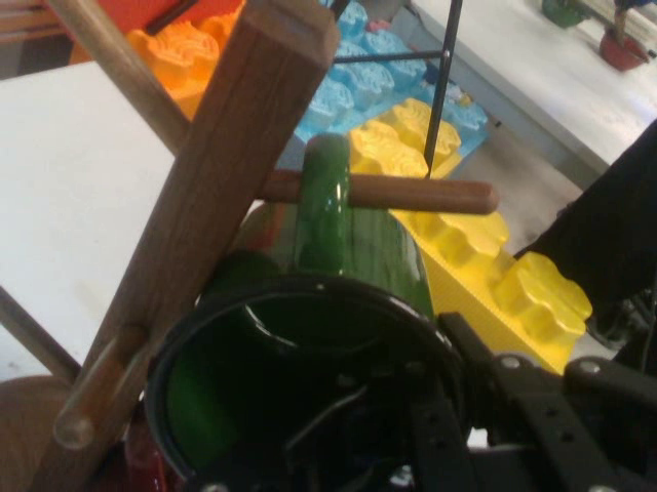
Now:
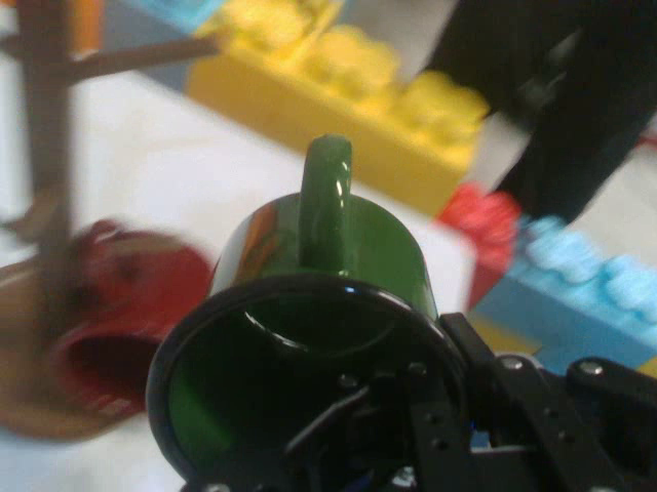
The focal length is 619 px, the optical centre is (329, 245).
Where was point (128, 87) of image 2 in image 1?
hidden
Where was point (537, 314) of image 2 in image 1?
out of view
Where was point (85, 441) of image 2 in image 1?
out of view
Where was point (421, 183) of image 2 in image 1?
hidden
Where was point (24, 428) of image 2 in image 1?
out of view
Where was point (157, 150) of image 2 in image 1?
hidden
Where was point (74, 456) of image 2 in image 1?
out of view
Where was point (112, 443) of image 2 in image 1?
out of view
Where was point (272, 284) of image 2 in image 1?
moved
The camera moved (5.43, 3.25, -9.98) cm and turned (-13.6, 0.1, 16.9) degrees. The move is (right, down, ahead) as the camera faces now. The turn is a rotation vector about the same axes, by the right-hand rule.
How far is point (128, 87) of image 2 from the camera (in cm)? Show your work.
In image 1: hidden, so can't triangulate
Depth ≈ 60.3 cm
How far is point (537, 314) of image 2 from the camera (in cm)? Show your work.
In image 1: out of view, so can't triangulate
Depth ≈ 102.5 cm
